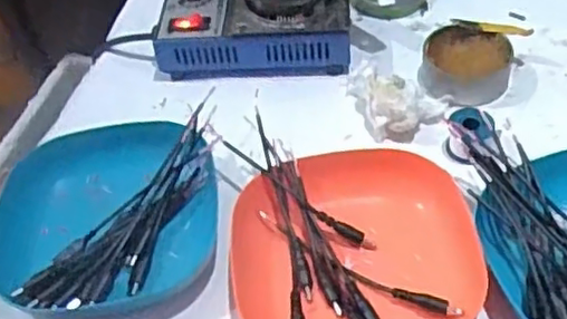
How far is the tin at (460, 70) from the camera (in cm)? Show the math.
Edges: (419, 67), (512, 67)
Real size: about 6.9 cm
Size in pixels = 512 - 419 = 93 px
Focal length: about 720 px
Depth = focal length * real size / size in pixels = 720 * 6.9 / 93 = 53.4 cm
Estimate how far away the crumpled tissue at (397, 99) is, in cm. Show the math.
Edges: (355, 70), (436, 121)
Real size: about 6.9 cm
Size in pixels = sqrt((436 - 355)^2 + (121 - 70)^2) = 96 px
Depth = focal length * real size / size in pixels = 720 * 6.9 / 96 = 51.8 cm
